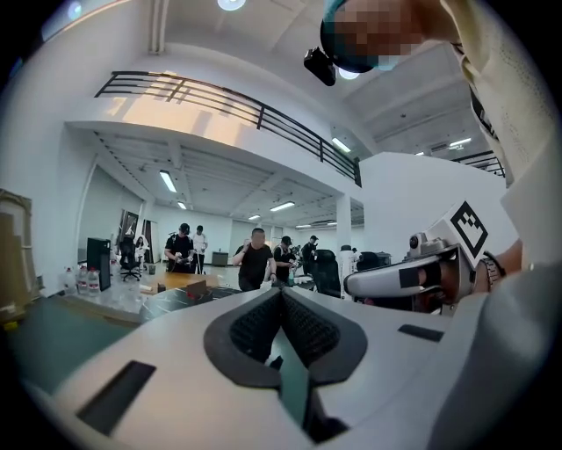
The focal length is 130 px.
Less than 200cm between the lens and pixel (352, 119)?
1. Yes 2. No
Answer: 2
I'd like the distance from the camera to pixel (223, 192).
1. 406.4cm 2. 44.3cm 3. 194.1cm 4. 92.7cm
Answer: 1
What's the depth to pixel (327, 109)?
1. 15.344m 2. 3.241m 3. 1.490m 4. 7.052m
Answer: 2
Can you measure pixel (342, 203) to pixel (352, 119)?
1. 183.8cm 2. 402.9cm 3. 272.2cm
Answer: 2
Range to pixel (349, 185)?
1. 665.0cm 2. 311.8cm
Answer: 2
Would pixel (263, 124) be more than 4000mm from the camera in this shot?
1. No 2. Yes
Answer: 1
